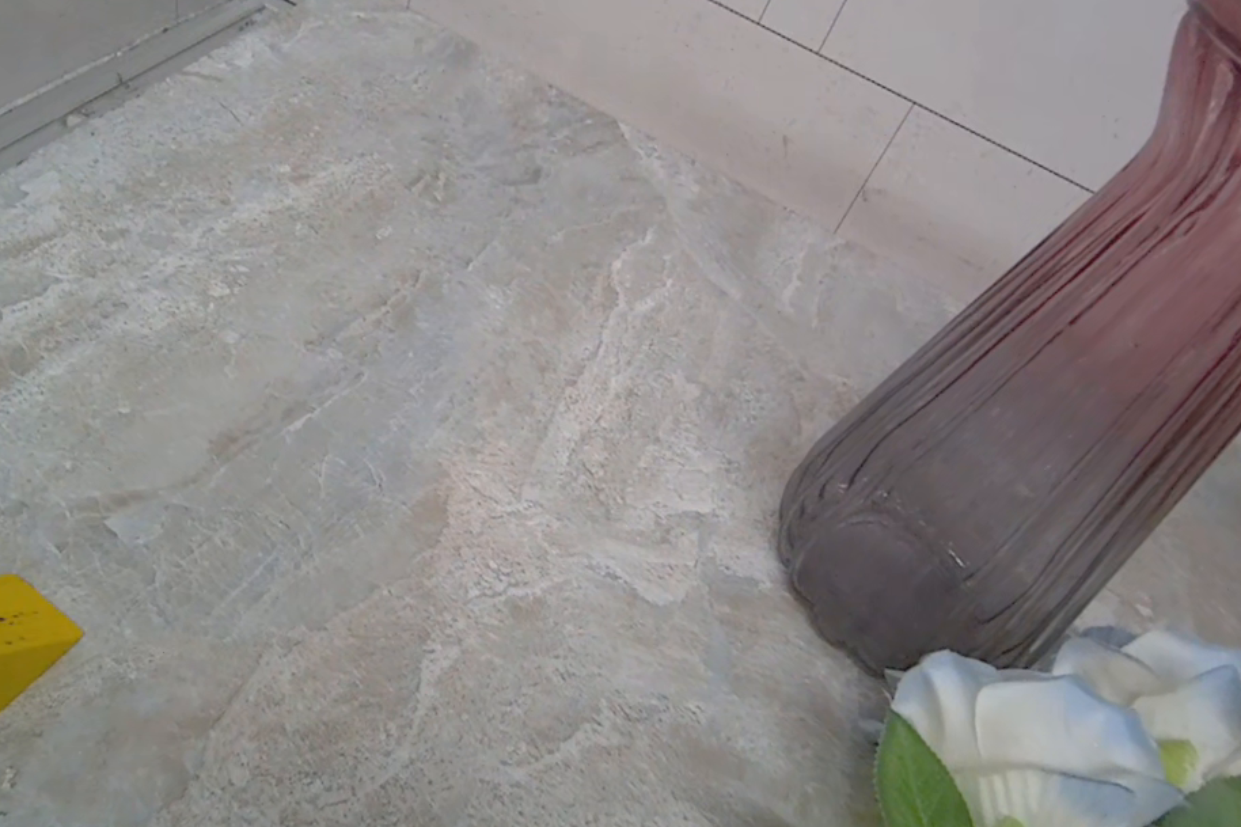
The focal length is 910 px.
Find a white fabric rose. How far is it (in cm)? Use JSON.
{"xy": [1047, 755], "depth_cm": 25.9}
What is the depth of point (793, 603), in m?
0.336
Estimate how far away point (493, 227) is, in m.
0.435
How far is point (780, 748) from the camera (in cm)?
29.5
